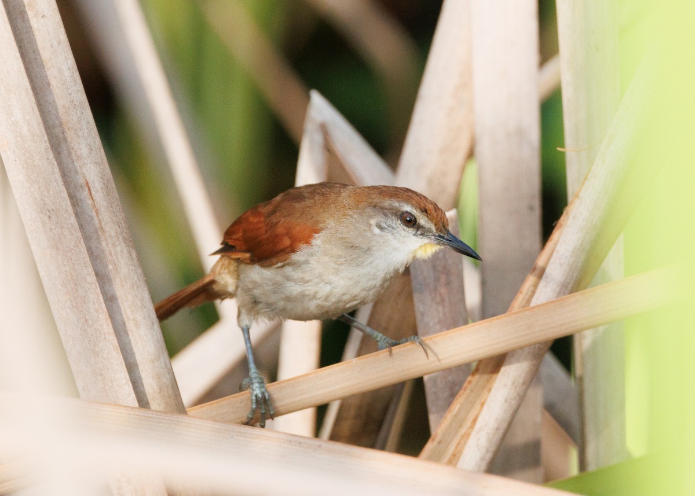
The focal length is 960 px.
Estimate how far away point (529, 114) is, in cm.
26.6
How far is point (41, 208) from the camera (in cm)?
20.6
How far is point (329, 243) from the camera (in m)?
0.278
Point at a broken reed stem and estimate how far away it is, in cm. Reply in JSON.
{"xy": [456, 346], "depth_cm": 22.2}
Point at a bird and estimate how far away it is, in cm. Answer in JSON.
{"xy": [316, 260], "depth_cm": 27.6}
